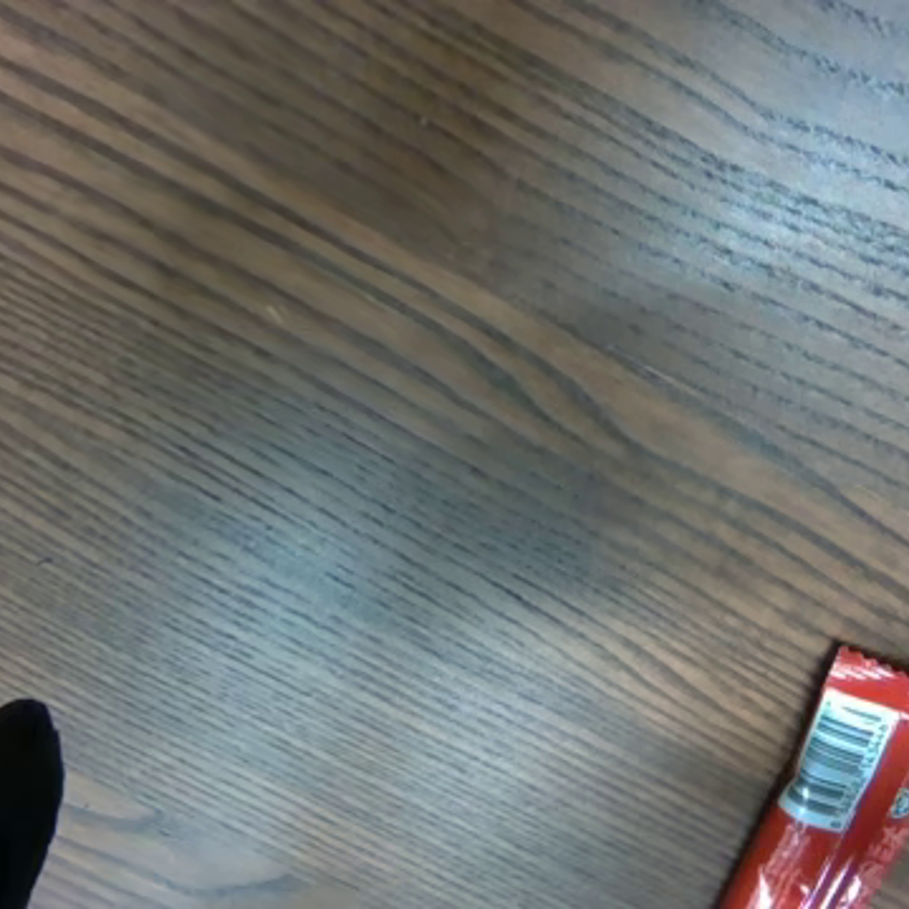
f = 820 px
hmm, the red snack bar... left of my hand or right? My answer: right.
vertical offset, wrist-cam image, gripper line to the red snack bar Approximately 9.8 centimeters down.
